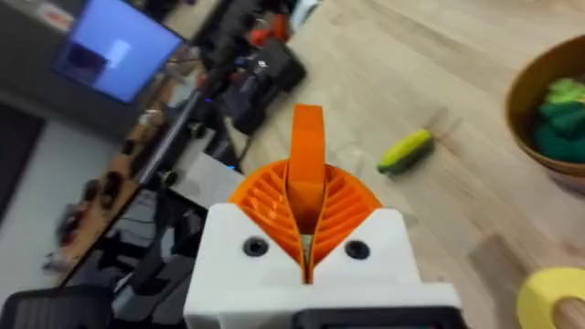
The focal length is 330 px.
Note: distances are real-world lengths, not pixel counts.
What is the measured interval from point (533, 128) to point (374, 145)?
0.784 ft

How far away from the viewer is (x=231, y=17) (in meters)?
1.361

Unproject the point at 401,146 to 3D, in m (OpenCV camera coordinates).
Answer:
(0.156, -0.019, 0.494)

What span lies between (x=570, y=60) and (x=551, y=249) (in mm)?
195

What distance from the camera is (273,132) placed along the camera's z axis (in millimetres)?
800

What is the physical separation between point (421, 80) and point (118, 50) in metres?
1.296

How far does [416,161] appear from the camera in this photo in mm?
503

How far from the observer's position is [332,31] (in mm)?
830

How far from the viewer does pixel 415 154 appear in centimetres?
49.1

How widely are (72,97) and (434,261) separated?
3093mm

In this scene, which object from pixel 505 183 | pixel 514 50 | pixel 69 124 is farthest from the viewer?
pixel 69 124

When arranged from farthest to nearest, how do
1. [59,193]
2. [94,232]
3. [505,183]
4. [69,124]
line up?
1. [69,124]
2. [59,193]
3. [94,232]
4. [505,183]

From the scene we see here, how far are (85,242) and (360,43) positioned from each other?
4.774 ft

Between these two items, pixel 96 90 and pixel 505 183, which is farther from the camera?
pixel 96 90

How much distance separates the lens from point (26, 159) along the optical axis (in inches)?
90.36

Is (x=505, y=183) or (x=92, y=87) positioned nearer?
(x=505, y=183)

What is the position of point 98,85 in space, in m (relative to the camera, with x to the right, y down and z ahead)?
(-0.876, -0.328, 1.478)

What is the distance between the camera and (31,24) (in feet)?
7.728

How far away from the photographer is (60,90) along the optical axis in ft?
8.696

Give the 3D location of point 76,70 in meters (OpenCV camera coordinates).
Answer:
(-0.930, -0.376, 1.412)

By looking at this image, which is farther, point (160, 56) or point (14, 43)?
point (14, 43)

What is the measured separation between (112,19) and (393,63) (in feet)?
3.837

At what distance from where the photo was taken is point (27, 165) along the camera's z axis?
228.0cm
